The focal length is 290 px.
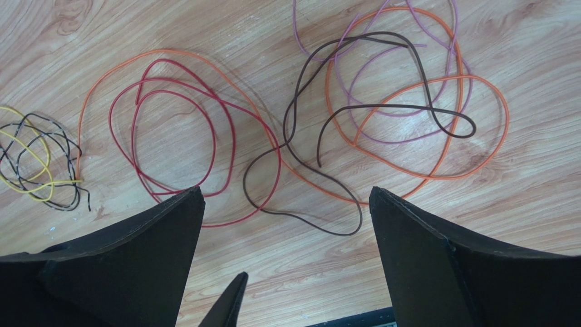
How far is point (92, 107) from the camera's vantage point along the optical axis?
26.6cm

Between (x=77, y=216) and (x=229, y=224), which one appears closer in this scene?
(x=229, y=224)

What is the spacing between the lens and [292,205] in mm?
262

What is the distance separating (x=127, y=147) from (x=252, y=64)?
0.145m

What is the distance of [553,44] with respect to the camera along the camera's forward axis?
0.188m

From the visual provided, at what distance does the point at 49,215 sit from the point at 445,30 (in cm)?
41.9

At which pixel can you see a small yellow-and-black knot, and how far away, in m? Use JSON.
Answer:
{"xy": [33, 160], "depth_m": 0.300}

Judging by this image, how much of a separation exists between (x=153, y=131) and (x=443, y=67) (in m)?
0.241

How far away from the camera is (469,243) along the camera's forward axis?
7.7 cm

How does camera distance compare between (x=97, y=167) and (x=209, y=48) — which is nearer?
(x=209, y=48)

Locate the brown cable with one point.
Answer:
[378,33]

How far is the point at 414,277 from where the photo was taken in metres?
0.097

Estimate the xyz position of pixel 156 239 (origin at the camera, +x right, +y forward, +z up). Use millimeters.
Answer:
(-44, 98, -26)

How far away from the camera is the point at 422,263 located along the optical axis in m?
0.091

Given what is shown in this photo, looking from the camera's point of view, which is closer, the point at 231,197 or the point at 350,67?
the point at 350,67

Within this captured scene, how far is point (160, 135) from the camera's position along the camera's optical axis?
263mm

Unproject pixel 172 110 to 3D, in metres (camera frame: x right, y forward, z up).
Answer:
(-0.099, 0.252, 0.045)

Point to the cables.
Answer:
[284, 132]

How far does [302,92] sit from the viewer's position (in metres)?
0.228

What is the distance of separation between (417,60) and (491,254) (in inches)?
6.51
